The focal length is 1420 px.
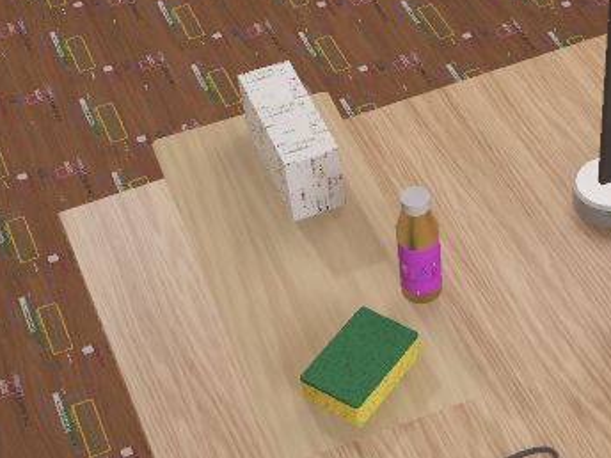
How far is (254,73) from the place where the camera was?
1666 mm

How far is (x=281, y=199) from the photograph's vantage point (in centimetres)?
164.7

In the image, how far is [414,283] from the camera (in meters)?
1.494

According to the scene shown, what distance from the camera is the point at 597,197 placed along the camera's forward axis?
154.8 centimetres

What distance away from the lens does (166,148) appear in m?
1.726

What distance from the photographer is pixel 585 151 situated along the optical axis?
165.0 cm

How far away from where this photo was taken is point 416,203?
1424 mm

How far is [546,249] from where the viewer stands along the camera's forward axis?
155.1 cm

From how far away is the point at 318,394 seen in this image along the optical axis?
4.658 ft
